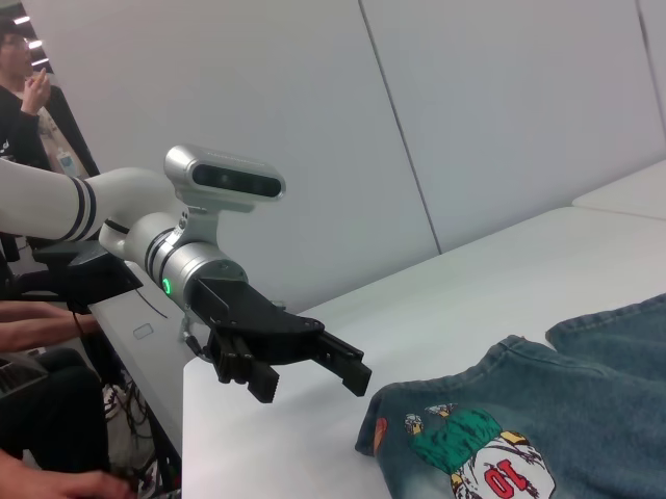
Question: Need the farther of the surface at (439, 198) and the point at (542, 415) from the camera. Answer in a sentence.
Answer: I think the surface at (439, 198).

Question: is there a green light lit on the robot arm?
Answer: yes

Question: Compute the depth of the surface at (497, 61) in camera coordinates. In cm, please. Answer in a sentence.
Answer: I'd say 87.6 cm.

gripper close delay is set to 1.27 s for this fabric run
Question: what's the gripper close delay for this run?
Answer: 1.27 s

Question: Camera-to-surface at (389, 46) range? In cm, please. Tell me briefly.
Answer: Approximately 84.0 cm.

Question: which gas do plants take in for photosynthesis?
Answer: carbon dioxide

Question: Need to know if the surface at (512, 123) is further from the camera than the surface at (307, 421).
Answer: yep

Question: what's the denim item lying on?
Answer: a white table

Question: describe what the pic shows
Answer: A white robot arm with a black gripper and a mounted camera reaches over a white table with a blue denim garment on it, while people are partly visible at the left.

